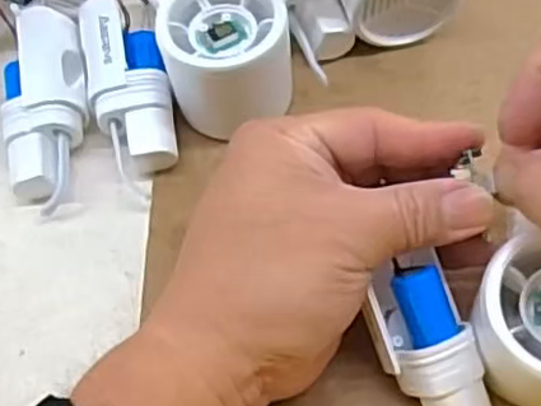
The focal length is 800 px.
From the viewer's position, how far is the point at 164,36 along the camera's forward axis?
0.35m

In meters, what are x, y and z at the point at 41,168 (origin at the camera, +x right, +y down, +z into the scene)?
(-0.104, -0.016, 0.367)

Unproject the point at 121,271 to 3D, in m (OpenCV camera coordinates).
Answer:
(-0.067, 0.031, 0.361)

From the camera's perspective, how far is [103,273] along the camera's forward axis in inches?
14.22

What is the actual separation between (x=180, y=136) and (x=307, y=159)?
11.9 cm

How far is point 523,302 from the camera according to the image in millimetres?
282

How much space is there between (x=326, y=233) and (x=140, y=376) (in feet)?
0.26

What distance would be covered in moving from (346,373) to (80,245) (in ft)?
0.45

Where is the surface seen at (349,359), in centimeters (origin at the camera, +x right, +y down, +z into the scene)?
(3.2, 6.4, 32.5)

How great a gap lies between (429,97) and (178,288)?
6.87 inches

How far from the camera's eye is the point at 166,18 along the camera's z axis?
35.7cm

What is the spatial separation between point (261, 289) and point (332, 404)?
0.08 metres

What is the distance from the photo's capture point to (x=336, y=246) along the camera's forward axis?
26.5 centimetres

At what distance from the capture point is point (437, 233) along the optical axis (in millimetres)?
283

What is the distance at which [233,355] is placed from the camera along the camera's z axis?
266 millimetres

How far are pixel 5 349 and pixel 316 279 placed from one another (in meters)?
0.16

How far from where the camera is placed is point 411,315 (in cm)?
29.2

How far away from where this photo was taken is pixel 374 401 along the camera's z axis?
1.041ft
